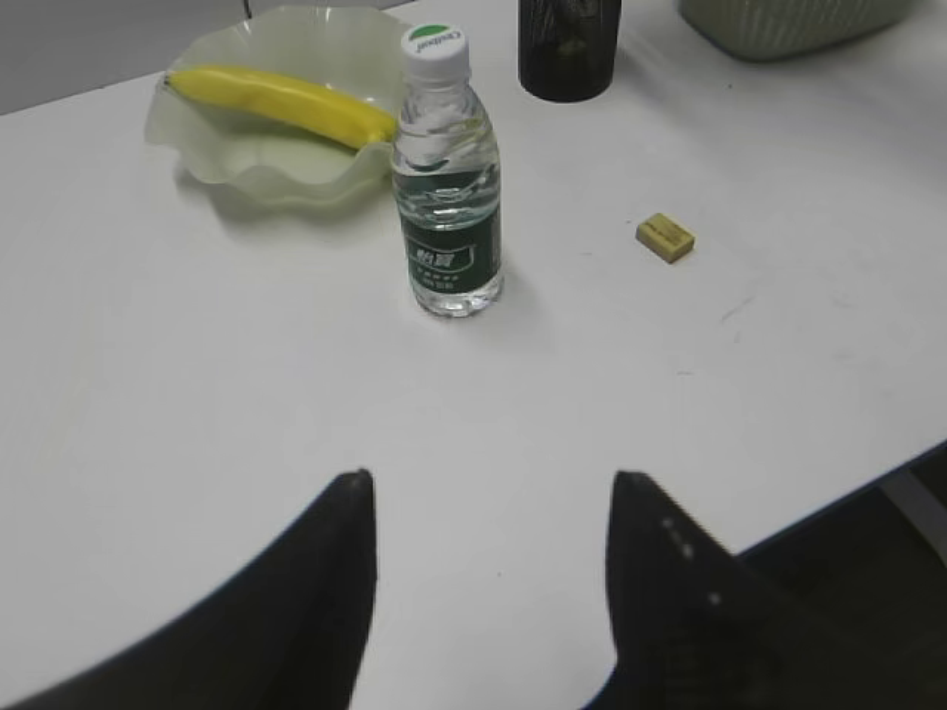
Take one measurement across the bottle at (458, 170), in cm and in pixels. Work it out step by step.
Physical size ≈ 5.5 cm
Edges: (392, 171), (499, 170)
Size in pixels = √((499 - 392)² + (171 - 170)²) = 107 px
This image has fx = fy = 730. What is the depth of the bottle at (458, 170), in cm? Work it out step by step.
Distance from the camera = focal length × physical size / size in pixels = 730 × 5.5 / 107 = 37.5 cm
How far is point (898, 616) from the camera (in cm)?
100.8
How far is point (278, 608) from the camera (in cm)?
7.8
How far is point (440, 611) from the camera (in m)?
0.342
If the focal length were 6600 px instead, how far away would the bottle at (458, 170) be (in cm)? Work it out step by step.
Distance from the camera = focal length × physical size / size in pixels = 6600 × 5.5 / 107 = 339.3 cm
